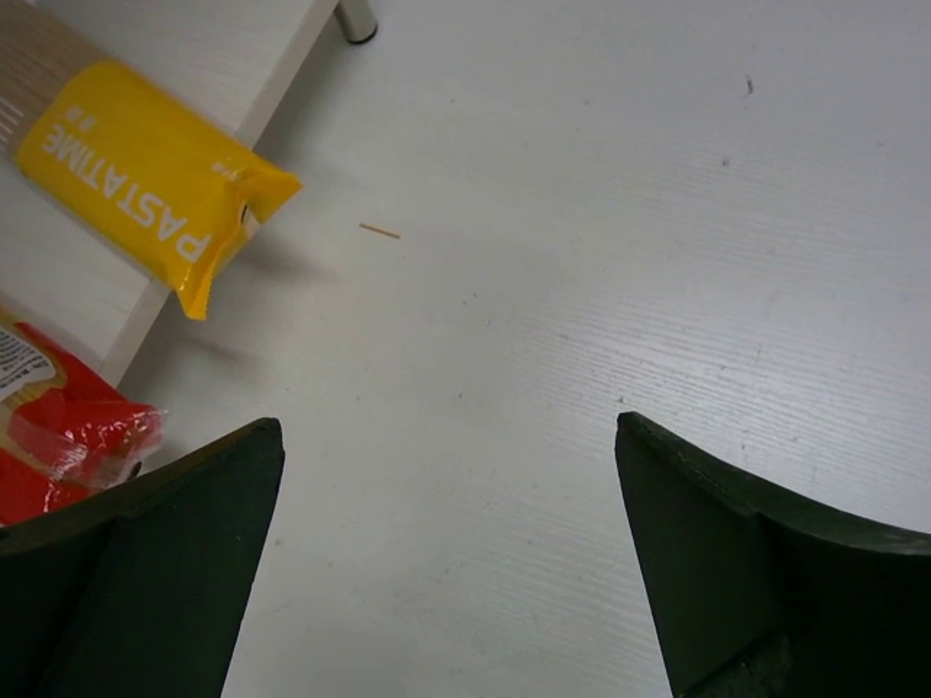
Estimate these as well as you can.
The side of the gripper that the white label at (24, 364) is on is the left.
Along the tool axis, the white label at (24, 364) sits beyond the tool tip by 8.5 cm.
